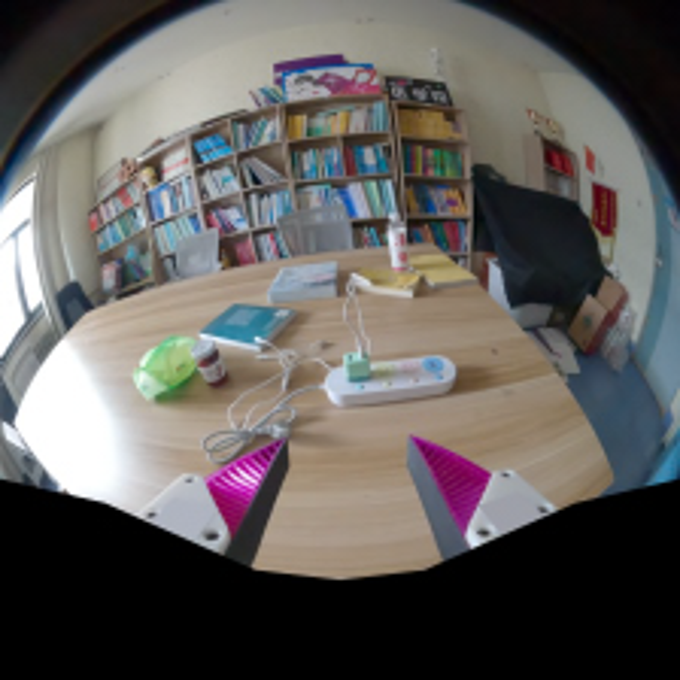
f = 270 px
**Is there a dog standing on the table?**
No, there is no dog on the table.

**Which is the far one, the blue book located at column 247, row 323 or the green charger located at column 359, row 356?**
The blue book.

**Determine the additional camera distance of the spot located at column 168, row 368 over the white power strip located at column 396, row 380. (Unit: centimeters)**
About 6.8 cm.

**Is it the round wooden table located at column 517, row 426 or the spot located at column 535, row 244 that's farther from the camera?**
The spot located at column 535, row 244.

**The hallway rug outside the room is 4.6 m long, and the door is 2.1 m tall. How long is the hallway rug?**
The hallway rug is 4.6 m long.

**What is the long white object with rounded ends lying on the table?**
It is a power strip.

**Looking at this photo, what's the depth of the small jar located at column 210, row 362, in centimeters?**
About 48.0 cm.

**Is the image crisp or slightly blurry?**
Slightly blurry

